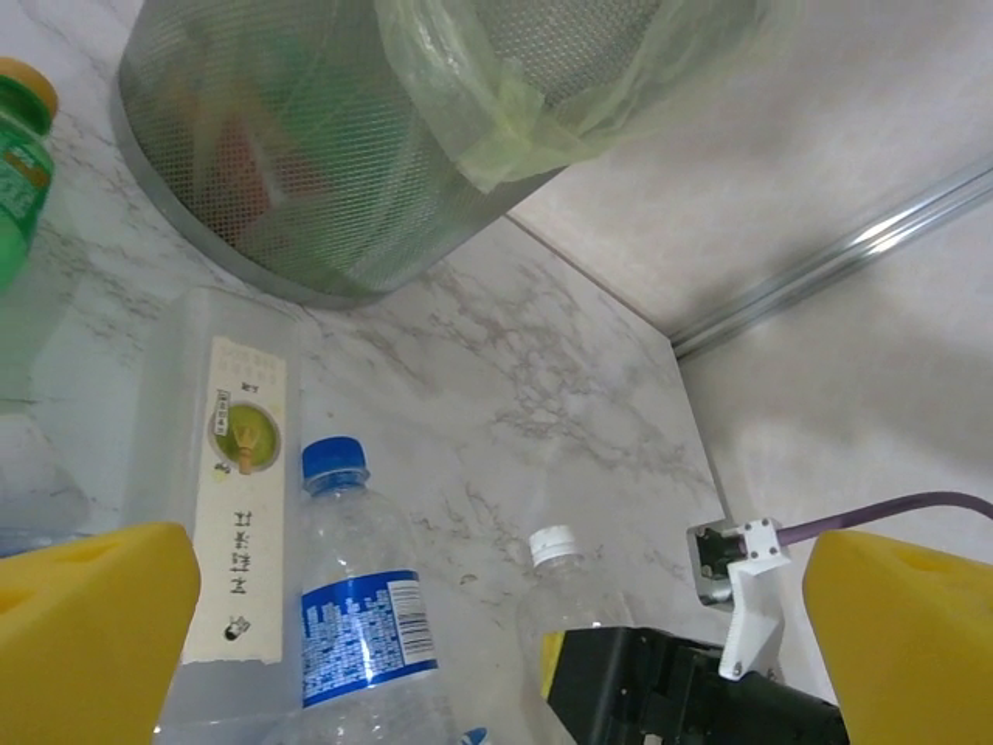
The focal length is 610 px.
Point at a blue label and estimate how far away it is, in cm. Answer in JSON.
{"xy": [366, 635], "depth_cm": 23.7}
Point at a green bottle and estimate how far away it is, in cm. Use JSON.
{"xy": [28, 101], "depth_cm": 25.3}
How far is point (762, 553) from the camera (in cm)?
28.3
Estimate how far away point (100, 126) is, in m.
0.323
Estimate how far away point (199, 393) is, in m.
0.232
